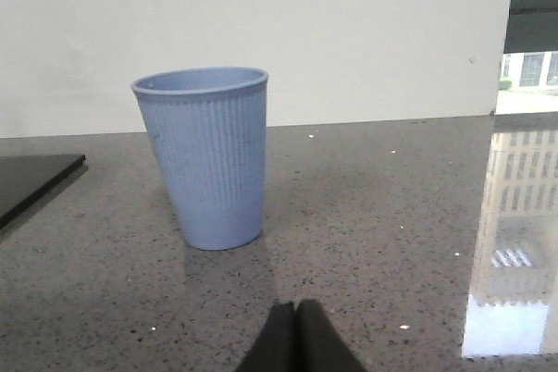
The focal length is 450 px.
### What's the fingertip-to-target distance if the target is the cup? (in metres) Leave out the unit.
0.167

